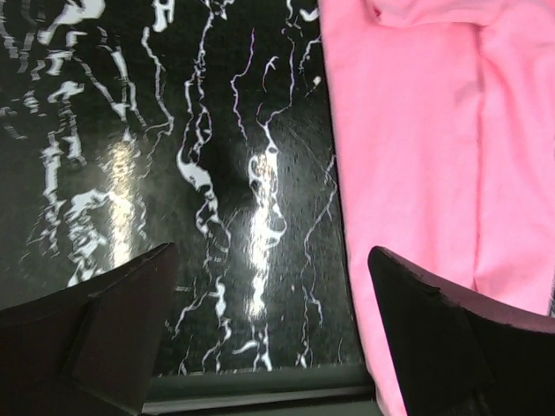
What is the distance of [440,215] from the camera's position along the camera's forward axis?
1.054ft

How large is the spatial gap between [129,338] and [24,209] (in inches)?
7.89

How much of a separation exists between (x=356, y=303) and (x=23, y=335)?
0.290 m

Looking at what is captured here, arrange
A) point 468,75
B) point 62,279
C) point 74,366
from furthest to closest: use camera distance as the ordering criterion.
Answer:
point 468,75 > point 62,279 > point 74,366

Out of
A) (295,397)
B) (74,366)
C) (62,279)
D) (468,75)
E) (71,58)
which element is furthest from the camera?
(295,397)

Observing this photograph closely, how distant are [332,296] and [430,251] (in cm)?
10.4

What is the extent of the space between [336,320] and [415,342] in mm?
228

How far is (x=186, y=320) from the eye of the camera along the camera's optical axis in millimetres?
288

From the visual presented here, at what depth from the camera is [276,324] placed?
1.009 feet

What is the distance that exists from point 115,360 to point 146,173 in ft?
0.610

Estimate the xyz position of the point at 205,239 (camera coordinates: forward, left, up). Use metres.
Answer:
(0.278, 0.058, -0.025)

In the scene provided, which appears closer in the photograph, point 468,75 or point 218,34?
point 218,34

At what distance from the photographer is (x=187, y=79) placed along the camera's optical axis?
253mm

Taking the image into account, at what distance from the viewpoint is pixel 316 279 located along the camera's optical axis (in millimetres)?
308

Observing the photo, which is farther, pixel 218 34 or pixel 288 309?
pixel 288 309

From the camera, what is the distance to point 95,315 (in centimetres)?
8.4

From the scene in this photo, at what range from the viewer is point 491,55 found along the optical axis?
0.992 feet

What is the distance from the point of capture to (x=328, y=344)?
0.324 meters

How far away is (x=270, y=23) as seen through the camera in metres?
0.258

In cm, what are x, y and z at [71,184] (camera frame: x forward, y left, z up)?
(24.8, 15.0, 1.7)

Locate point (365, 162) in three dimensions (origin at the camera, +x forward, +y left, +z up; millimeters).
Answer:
(294, -75, 39)

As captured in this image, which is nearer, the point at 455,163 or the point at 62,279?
the point at 62,279

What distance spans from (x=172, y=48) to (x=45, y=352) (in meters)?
0.232
